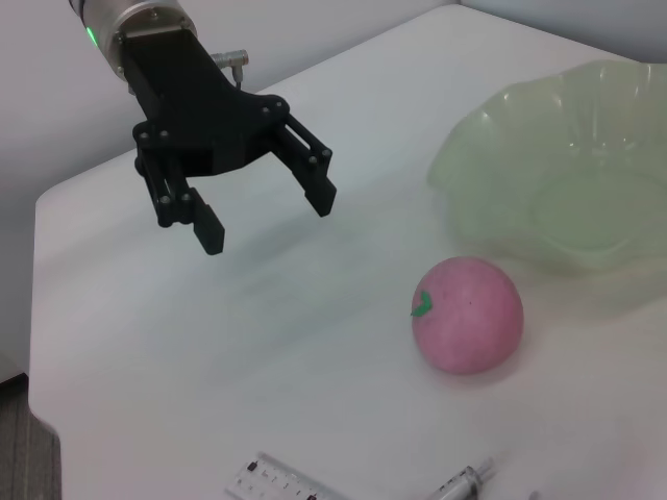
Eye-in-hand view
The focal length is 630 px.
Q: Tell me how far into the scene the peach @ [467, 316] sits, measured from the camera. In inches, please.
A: 13.3 in
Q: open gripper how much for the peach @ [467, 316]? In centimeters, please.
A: 6.2 cm
